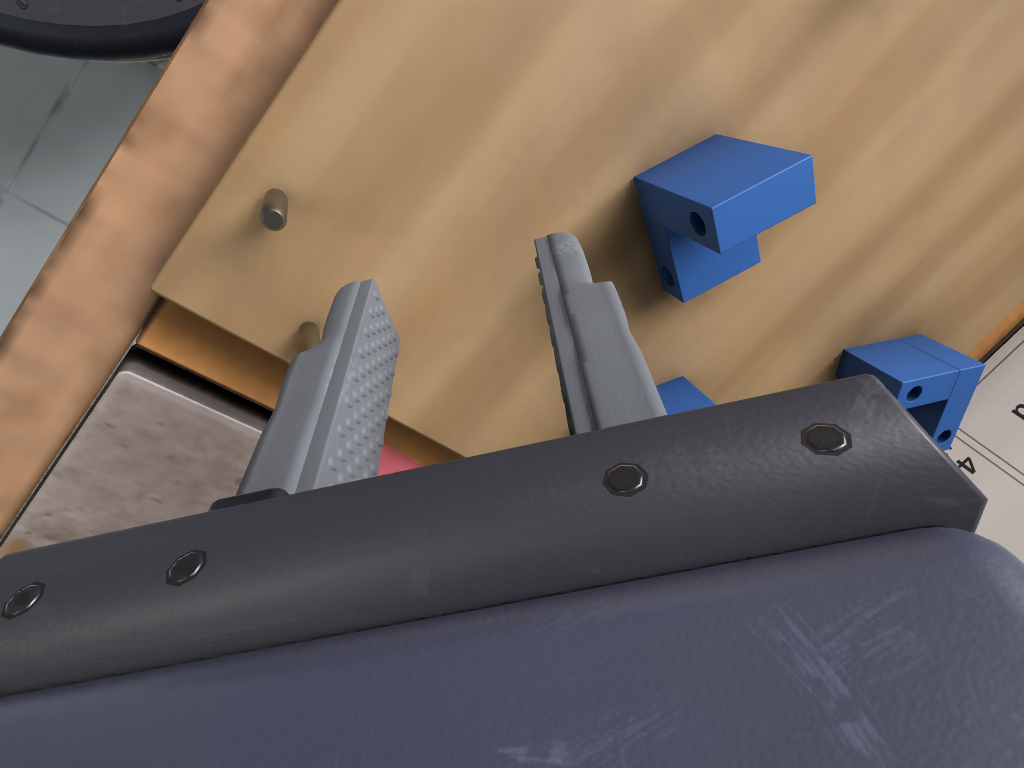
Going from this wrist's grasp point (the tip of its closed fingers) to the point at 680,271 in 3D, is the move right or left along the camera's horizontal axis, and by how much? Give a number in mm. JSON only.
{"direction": "right", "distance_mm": 84}

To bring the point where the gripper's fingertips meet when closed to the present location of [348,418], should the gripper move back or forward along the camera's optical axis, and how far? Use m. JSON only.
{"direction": "back", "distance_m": 0.043}

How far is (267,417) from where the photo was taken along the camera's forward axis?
281 millimetres

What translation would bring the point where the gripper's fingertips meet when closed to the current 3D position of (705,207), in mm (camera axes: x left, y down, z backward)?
(-78, -36, -47)

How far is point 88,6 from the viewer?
54.9 cm

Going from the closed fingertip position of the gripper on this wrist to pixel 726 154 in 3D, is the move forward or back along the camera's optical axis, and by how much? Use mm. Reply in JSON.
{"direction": "forward", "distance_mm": 72}

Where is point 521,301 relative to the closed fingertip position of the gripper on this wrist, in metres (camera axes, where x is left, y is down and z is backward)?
(-0.017, -0.012, -0.102)

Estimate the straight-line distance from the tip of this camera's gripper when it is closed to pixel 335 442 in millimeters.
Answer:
63

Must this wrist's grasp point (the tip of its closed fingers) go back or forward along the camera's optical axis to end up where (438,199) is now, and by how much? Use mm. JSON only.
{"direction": "forward", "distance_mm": 71}

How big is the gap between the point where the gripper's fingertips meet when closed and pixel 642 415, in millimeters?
79

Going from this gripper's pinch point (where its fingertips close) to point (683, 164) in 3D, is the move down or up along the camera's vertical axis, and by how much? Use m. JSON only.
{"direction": "up", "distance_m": 0.063}

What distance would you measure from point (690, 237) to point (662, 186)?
0.075 ft

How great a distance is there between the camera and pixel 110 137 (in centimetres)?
80.9

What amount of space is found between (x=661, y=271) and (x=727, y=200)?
0.068 m

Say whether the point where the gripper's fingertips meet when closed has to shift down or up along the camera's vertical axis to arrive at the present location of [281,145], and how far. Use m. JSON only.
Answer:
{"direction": "up", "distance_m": 0.057}

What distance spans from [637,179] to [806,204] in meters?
0.065

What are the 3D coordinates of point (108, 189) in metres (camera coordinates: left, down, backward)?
(0.141, -0.068, -0.206)

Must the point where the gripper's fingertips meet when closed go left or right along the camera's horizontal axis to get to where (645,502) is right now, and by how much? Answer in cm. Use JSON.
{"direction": "right", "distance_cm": 2.6}

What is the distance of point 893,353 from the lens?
32.5 centimetres

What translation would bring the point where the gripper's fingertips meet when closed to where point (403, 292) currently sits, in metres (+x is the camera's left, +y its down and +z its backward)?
(0.031, -0.013, -0.084)
